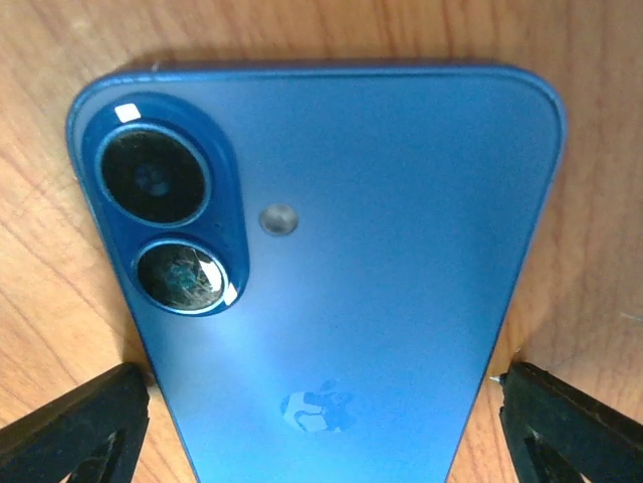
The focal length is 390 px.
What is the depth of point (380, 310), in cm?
7.3
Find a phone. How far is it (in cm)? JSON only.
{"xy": [315, 228], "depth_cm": 6.3}
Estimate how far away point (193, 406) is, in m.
0.090
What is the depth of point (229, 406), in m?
0.090
